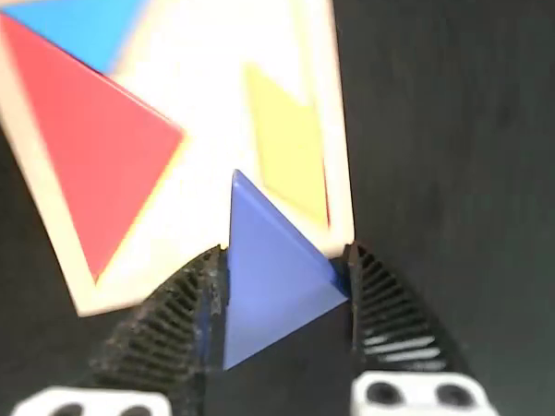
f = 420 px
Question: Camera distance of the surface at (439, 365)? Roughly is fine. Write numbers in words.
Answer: Eight centimetres.

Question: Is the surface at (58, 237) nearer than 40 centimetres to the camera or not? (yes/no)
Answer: Yes.

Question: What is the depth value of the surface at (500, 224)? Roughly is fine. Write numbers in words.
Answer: Twenty-two centimetres.

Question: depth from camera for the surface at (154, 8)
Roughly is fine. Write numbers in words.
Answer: Fifteen centimetres.

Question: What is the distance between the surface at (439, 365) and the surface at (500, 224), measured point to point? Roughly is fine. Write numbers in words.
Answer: Sixteen centimetres.

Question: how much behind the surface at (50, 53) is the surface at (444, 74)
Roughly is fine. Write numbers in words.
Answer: Four centimetres.

